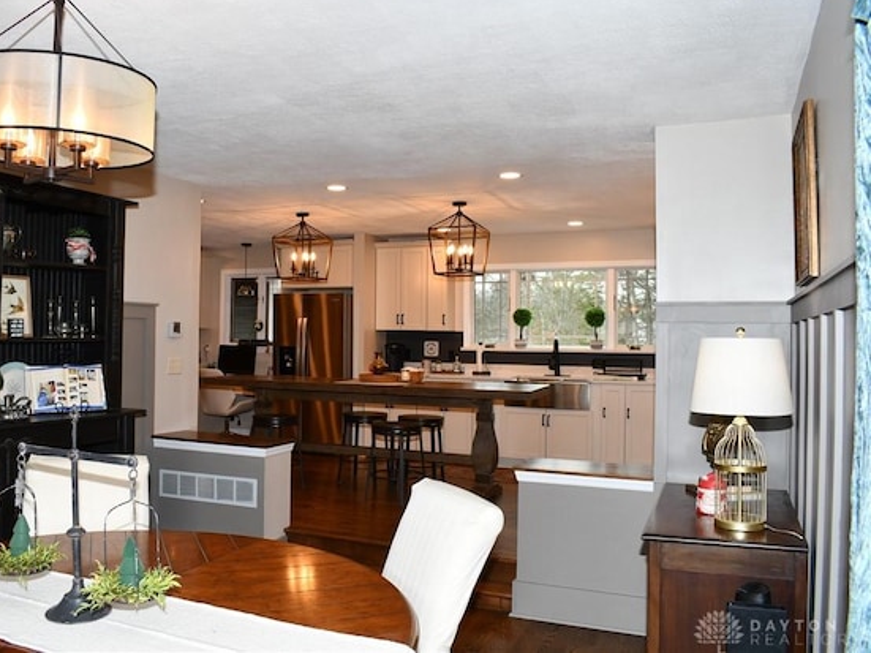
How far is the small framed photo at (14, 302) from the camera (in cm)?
419.1
